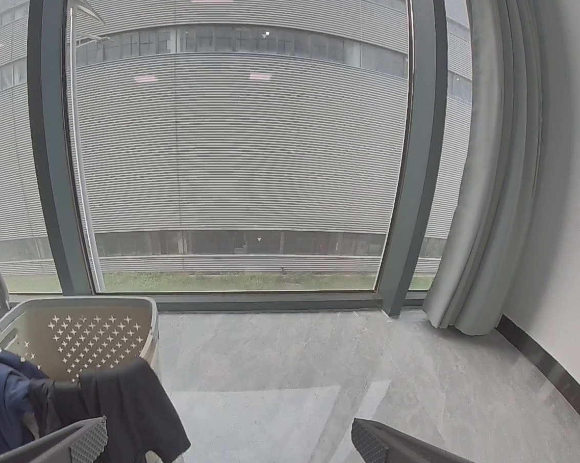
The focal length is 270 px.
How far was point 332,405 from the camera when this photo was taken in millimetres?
703

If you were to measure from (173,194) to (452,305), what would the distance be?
51.49 inches

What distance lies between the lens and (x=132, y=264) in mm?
1050

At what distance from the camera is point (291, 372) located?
816 millimetres

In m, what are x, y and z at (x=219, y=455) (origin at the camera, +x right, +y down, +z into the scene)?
(-0.145, 0.539, 0.482)

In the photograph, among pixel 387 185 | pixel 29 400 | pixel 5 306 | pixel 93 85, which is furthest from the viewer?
pixel 387 185

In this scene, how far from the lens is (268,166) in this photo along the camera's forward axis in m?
1.099

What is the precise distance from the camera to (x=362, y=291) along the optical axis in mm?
1389

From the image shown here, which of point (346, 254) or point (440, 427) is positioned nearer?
point (440, 427)

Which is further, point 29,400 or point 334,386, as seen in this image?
point 334,386

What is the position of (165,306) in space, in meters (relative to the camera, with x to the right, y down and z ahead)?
(-0.543, 0.323, 1.049)

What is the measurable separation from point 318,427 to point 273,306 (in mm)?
620

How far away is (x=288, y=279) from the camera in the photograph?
4.165ft

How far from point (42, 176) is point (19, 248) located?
19.17 inches

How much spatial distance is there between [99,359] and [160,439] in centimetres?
35.7

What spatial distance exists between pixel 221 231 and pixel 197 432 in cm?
79.3

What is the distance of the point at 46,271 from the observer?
35.88 inches

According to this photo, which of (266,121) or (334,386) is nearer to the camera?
(334,386)

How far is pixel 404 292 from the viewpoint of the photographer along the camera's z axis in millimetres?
1242

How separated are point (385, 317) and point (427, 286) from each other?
34.8cm

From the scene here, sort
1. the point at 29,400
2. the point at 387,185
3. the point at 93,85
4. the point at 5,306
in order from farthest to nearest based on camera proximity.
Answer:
the point at 387,185 → the point at 93,85 → the point at 5,306 → the point at 29,400

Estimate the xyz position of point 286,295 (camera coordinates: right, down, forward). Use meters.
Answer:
(-0.011, 0.300, 1.240)

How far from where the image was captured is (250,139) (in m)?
1.052
